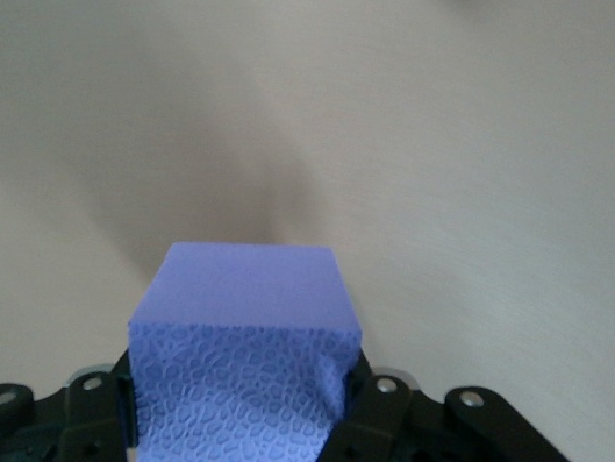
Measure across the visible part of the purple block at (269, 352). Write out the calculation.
Real span ≈ 5.7 cm
Edges: (129, 352), (358, 352)
Apparent span = 358 - 129 = 229 px
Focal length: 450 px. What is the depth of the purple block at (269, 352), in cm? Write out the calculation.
Distance = focal length · real span / apparent span = 450 · 5.7 / 229 = 11.2 cm
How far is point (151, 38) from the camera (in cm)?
20.9
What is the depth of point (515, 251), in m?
0.215
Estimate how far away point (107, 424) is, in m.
0.091
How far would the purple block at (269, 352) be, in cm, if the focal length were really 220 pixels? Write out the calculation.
Distance = focal length · real span / apparent span = 220 · 5.7 / 229 = 5.5 cm
